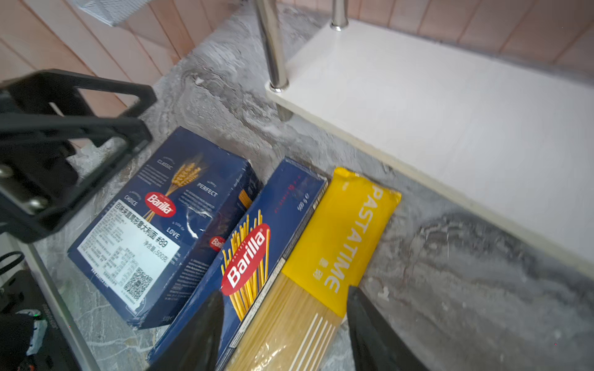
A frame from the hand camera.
1. If this photo were rotated 90 degrees clockwise, would the wide Barilla box at <161, 225> end up nearer the top or bottom?
A) top
B) bottom
A)
2. If a crop mistakenly cut the wide Barilla box at <161, 225> out of the photo, which half was kept, right or left?
A) right
B) left
A)
